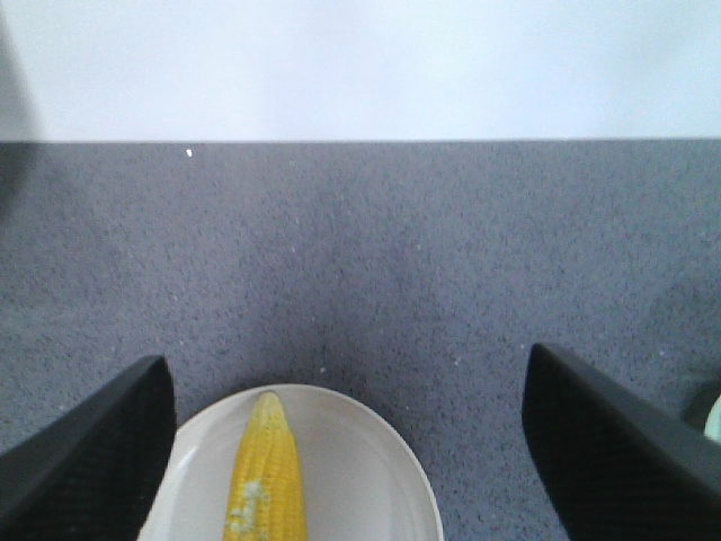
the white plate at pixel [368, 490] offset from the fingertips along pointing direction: 179 millimetres
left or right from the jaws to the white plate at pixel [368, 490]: right
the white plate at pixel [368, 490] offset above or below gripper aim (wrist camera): down 208 millimetres
